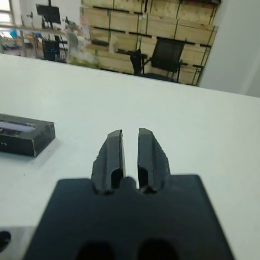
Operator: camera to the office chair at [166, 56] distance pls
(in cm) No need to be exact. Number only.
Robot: 242
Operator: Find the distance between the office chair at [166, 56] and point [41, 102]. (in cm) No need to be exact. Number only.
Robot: 239
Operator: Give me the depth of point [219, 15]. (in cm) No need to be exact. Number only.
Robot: 232
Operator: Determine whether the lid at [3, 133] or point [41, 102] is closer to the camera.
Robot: lid at [3, 133]
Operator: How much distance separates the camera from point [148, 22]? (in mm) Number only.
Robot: 2572
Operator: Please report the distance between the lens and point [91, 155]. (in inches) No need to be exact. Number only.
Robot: 9
